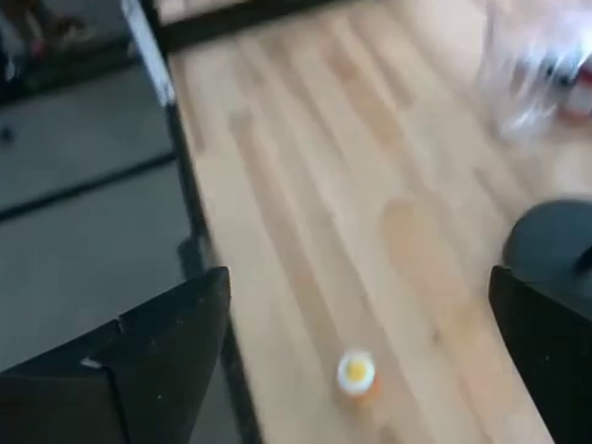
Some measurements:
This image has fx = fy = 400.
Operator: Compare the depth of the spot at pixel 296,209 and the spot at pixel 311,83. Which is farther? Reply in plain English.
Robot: The spot at pixel 311,83, it's more distant.
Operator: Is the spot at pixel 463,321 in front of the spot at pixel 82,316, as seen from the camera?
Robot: Yep
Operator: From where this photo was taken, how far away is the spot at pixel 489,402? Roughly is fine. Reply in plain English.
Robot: Roughly 34 cm.
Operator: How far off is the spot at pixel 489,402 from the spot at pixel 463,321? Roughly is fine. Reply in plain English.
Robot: Around 8 cm.
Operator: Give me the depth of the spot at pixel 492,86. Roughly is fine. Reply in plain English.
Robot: About 54 cm from the camera.
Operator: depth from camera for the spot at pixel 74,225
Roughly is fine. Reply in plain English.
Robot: About 164 cm from the camera.
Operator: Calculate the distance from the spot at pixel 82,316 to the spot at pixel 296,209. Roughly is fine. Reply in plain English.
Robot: About 123 cm apart.
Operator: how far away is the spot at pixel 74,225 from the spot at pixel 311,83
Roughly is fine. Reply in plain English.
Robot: The distance is about 139 cm.
